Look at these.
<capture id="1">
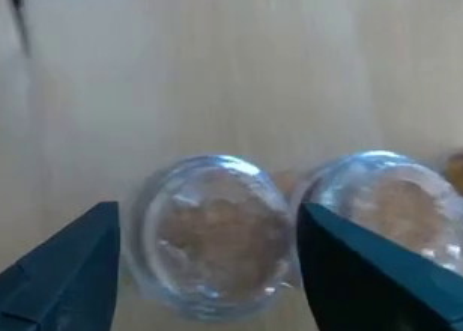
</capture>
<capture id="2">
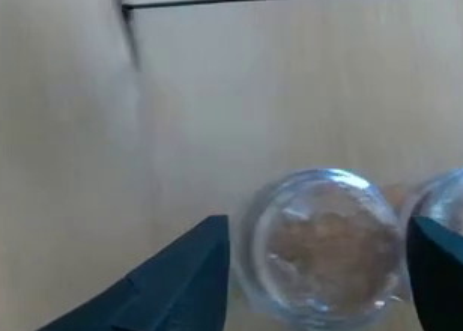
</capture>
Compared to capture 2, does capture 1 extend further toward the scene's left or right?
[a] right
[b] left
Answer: [a]
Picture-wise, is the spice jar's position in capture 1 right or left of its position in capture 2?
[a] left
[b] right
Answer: [a]
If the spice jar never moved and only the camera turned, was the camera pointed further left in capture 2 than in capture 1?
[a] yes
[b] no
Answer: [a]
